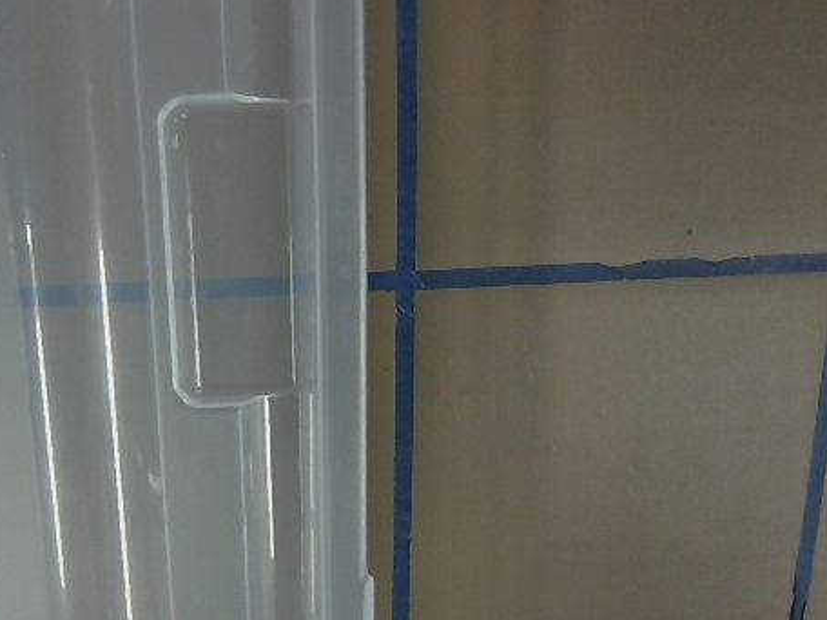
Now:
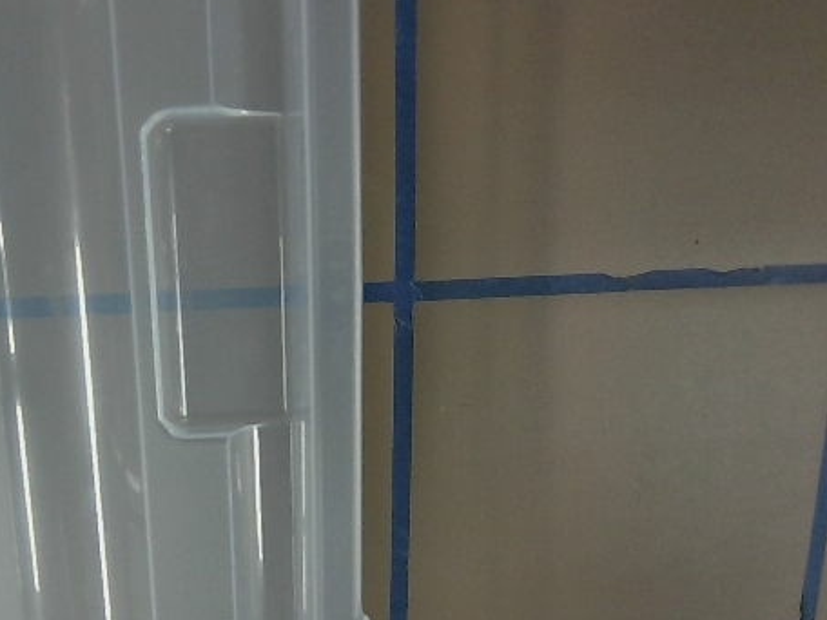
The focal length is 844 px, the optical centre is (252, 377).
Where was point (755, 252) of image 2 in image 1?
[746, 244]
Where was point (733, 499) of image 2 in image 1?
[727, 483]
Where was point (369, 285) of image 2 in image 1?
[372, 274]
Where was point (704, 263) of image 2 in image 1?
[697, 254]
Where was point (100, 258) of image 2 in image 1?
[119, 245]
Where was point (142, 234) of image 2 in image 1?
[159, 223]
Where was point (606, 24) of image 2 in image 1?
[601, 25]
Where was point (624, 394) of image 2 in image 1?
[620, 379]
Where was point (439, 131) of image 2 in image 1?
[442, 126]
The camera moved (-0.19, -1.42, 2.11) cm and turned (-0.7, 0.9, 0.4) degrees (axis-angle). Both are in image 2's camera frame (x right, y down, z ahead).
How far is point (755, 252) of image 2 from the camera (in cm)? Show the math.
Match in image 1: (746, 244)
Lens distortion: small
Without the rotation = (746, 244) rotated by (0.7, -0.9, -0.4) degrees = (728, 231)
Parallax in x = 728 - 755 = -27 px
Pixels from centre = 728 - 252 = 476 px
Depth = (focal length × move right - pixels from centre × move ahead) / parallax = (844 × (-0.19) - 476 × 2.11) / (-27) = (-160.36 - 1004.36) / (-27) = -1164.72 / (-27) = 43.1 cm
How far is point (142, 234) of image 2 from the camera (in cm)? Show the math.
Match in image 1: (159, 223)
Lens distortion: small
Without the rotation = (159, 223) rotated by (0.7, -0.9, -0.4) degrees = (144, 213)
Parallax in y = 213 - 234 = -21 px
Pixels from centre = 213 - 377 = -164 px
Depth = (focal length × move down - pixels from centre × move ahead) / parallax = (844 × (-1.42) - (-164) × 2.11) / (-21) = (-1198.48 - (-346.04)) / (-21) = -852.44 / (-21) = 40.6 cm
